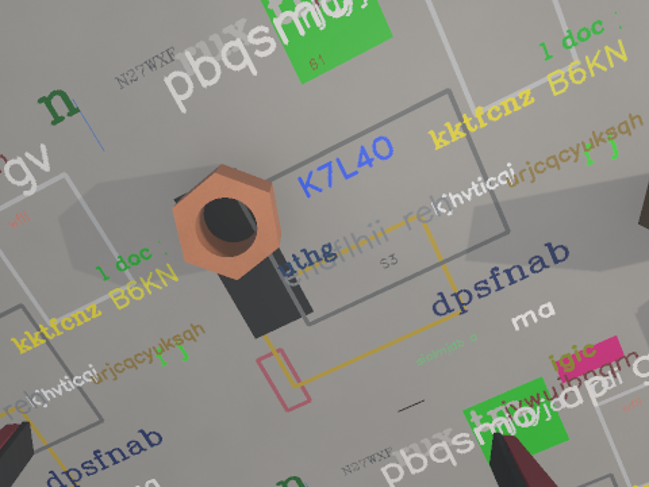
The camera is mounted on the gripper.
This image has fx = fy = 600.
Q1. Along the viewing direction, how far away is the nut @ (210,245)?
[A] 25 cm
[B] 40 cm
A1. [A]

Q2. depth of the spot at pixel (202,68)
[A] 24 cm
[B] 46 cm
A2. [A]

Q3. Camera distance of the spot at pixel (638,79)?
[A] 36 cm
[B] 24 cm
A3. [B]

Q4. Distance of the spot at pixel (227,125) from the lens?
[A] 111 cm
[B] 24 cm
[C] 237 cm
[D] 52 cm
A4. [B]

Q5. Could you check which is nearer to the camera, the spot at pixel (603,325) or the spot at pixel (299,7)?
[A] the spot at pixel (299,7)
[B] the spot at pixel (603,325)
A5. [A]

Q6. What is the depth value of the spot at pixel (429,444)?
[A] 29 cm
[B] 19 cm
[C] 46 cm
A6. [A]

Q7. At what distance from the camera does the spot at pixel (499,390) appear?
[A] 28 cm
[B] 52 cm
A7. [A]

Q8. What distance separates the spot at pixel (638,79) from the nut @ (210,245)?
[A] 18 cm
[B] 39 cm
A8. [A]

